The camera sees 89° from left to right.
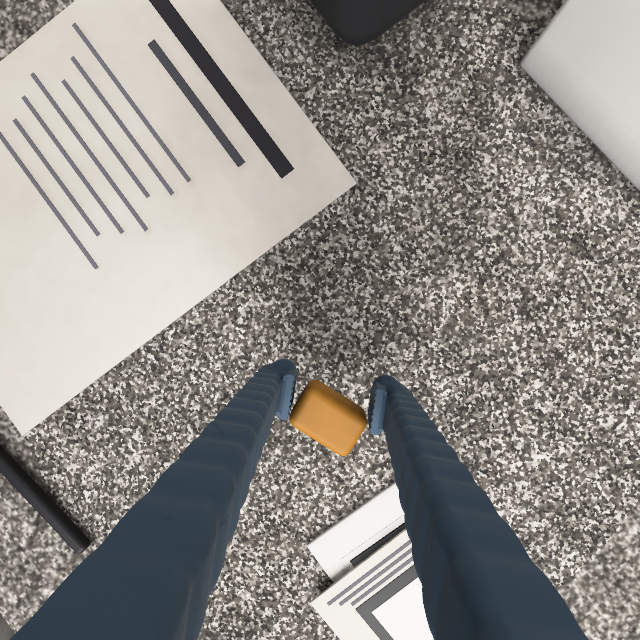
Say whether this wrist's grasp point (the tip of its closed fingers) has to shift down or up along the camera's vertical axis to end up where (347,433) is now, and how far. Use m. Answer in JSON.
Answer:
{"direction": "down", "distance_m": 0.025}

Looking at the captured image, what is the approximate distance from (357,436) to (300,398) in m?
0.056

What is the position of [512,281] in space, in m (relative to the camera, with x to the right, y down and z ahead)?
(0.210, -0.042, 0.356)

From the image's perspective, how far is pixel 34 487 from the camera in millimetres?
372

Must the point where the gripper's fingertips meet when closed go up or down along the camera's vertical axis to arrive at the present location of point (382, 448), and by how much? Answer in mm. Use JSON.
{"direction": "down", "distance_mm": 76}

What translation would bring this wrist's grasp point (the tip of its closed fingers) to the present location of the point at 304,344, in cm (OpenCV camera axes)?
(-2.8, -4.0, 7.1)

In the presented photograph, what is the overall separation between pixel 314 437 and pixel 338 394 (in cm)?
4.3

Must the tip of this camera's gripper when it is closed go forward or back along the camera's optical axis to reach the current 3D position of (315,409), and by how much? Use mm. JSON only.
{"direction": "back", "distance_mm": 27}

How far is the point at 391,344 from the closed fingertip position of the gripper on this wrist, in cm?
10.4

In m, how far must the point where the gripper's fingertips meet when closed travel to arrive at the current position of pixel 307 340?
0.087

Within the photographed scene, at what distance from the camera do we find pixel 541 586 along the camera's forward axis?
0.243 ft

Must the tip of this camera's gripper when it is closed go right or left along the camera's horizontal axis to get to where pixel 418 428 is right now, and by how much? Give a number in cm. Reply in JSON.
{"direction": "right", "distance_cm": 4.3}

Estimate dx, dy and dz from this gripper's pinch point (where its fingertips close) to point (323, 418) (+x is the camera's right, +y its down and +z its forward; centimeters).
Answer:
(-0.8, 1.3, -2.7)

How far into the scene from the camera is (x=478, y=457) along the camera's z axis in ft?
1.179

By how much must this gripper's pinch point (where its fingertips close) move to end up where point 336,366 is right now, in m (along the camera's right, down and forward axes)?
(0.007, -0.016, 0.069)

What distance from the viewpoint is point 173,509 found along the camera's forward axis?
0.081 meters

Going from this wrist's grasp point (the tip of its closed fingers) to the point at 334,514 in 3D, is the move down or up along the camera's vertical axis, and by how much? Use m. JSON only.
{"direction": "down", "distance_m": 0.151}

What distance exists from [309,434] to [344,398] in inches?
1.74

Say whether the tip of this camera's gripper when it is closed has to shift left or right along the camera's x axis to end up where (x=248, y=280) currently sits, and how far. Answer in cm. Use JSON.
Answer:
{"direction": "left", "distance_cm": 9.2}

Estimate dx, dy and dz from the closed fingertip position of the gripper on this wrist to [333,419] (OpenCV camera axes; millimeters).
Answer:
(0, 14, -28)
